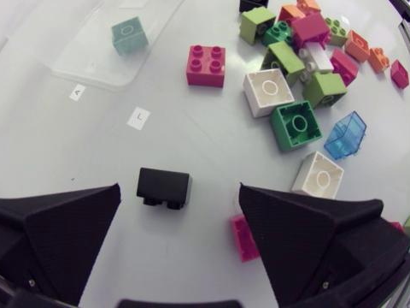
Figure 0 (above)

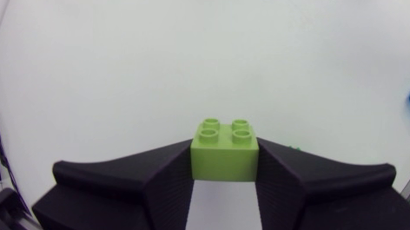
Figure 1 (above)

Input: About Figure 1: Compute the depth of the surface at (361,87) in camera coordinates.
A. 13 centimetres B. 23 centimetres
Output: A. 13 centimetres
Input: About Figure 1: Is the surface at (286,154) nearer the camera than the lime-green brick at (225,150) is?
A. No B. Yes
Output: B. Yes
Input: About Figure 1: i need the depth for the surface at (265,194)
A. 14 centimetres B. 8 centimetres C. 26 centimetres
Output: B. 8 centimetres
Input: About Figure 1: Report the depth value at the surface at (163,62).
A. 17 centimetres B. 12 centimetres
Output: A. 17 centimetres
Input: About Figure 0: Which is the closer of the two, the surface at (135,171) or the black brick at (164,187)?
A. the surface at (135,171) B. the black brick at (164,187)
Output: B. the black brick at (164,187)
